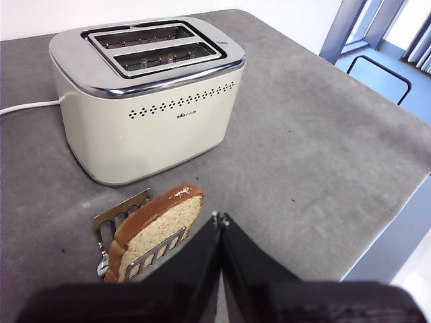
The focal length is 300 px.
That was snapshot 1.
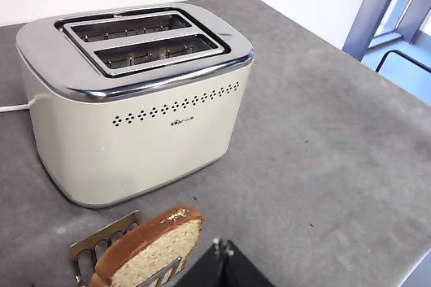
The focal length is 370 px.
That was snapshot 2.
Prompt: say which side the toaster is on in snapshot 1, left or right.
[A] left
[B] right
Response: A

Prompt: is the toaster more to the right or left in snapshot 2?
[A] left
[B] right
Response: A

